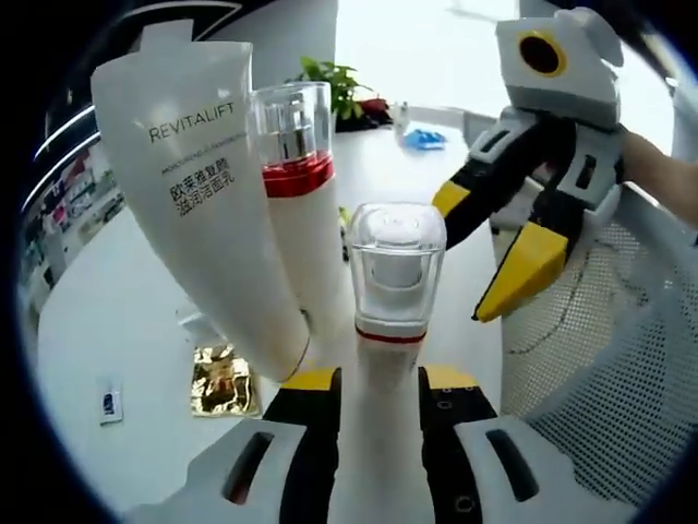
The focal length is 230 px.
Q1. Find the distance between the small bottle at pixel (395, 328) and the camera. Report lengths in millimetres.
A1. 84 millimetres

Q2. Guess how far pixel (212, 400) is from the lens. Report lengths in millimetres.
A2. 119 millimetres

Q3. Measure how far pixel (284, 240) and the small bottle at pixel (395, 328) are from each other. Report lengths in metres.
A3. 0.059 metres

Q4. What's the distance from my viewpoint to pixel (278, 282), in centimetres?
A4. 8.9 centimetres

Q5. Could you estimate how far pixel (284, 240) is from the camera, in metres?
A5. 0.095 metres

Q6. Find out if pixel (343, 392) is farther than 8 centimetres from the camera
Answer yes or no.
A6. yes

